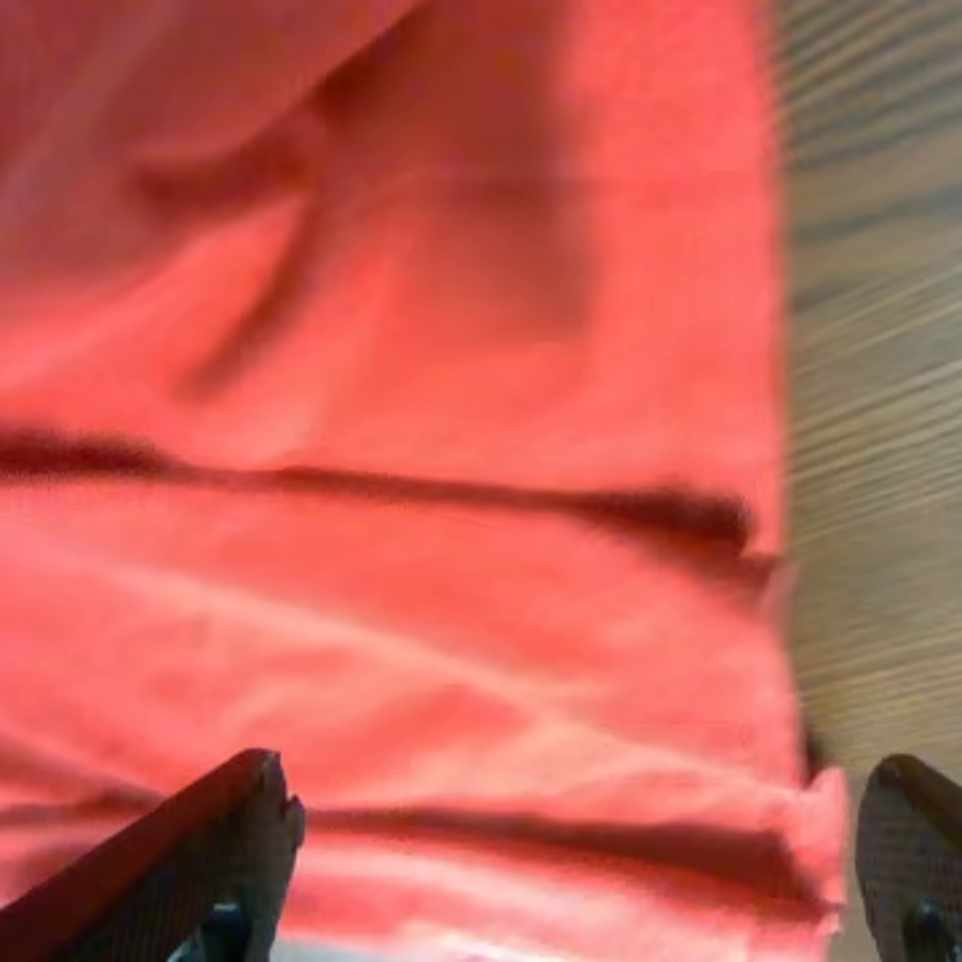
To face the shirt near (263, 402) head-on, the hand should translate 7 cm left and 1 cm up.
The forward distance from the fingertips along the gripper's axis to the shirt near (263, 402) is 10 cm.
